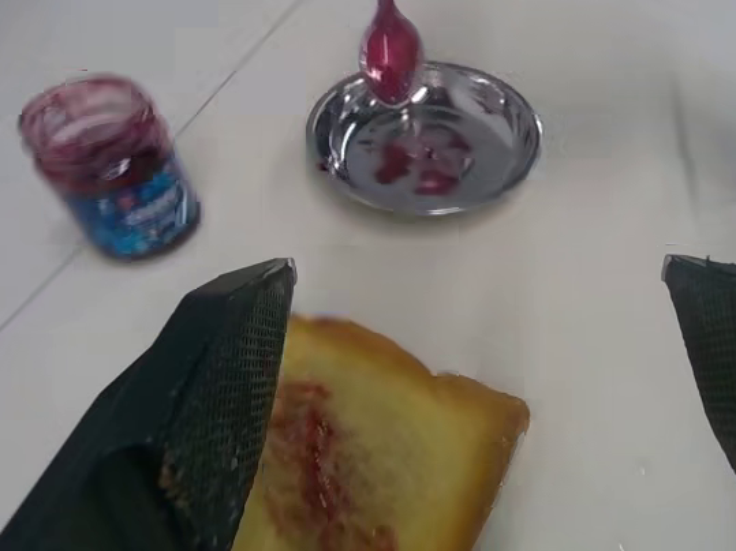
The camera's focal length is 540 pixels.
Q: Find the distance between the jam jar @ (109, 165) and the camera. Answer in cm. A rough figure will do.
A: around 23 centimeters
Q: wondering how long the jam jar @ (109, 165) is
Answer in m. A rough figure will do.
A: around 0.09 meters
